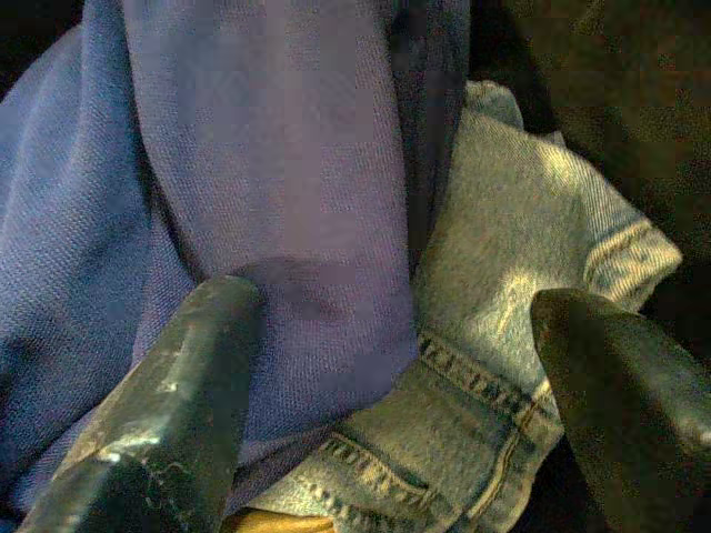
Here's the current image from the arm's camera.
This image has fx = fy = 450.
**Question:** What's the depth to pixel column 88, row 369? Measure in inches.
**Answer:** ~3.7 inches.

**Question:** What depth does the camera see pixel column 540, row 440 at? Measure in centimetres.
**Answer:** ~14.8 centimetres.

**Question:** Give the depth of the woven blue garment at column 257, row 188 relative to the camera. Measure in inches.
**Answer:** ~4.1 inches.

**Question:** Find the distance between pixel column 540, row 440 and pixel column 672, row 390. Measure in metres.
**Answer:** ~0.096 metres.

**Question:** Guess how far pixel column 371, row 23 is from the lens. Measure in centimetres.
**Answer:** ~9.7 centimetres.

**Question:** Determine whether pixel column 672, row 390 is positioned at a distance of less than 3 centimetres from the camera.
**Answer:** No.

